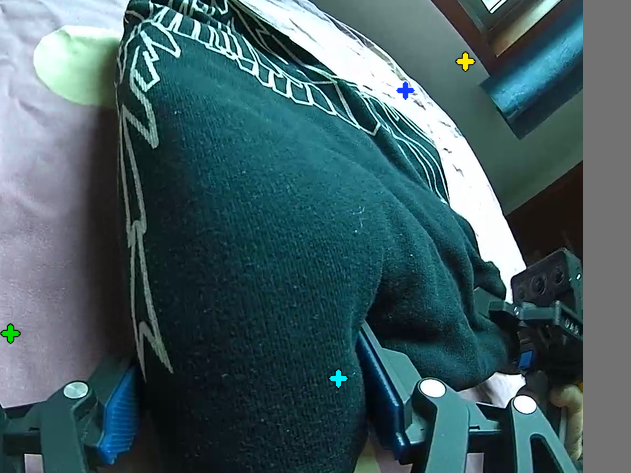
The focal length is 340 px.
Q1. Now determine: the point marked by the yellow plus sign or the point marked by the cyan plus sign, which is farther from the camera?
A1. The point marked by the yellow plus sign.

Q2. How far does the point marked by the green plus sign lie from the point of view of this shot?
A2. 3.3 in.

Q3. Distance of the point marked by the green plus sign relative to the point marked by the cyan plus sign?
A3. 4.2 in.

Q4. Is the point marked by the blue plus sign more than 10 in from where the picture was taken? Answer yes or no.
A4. Yes.

